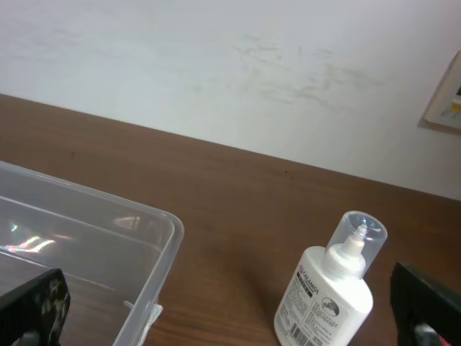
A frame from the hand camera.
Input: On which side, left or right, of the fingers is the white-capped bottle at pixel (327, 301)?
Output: right
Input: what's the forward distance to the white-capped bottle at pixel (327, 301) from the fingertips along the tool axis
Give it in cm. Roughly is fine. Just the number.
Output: 9
